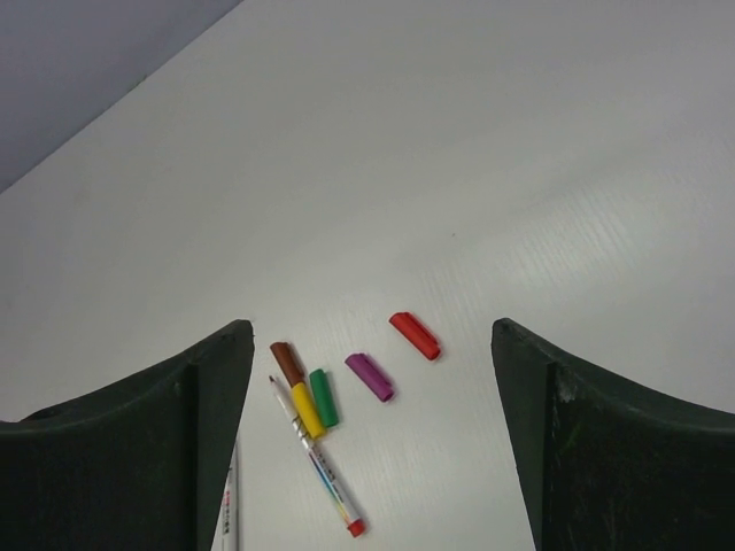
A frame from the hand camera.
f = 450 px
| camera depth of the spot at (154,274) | 47 cm |
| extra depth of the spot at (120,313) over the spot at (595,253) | 19 cm |
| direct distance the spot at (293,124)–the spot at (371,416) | 28 cm |
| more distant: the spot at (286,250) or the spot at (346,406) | the spot at (286,250) |
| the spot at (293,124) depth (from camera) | 43 cm |
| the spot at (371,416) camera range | 32 cm |
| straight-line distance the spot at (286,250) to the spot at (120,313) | 22 cm |
